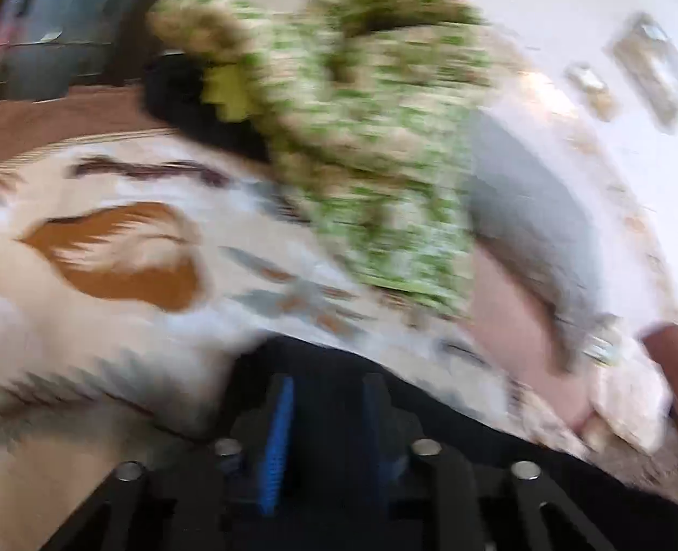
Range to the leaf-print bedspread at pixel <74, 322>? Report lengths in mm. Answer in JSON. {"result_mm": 143}
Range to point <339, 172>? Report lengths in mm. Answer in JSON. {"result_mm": 429}
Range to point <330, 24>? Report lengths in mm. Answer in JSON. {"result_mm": 390}
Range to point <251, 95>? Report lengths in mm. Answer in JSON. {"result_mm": 375}
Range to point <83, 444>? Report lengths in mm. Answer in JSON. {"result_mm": 105}
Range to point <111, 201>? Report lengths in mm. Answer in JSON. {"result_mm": 225}
